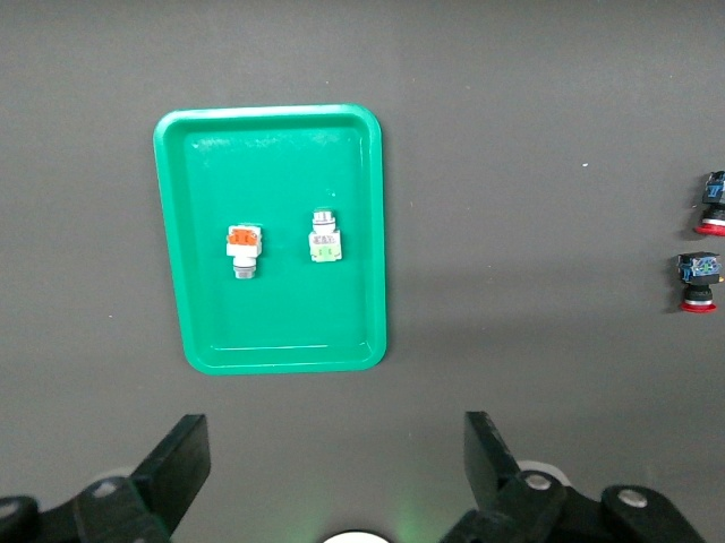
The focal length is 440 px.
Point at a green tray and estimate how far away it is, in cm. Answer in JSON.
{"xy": [261, 166], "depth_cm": 54.0}
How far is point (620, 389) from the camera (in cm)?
62.4
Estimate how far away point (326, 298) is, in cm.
58.3
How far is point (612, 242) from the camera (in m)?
0.570
